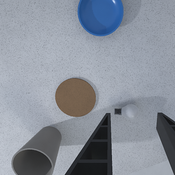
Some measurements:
Of the bowl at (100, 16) and the cup, the one with less distance to the fingertips is the bowl.
The coaster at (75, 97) is located 11in from the end effector's fingertips.
Distance from the claw tips to the bulb is estimated at 10in.
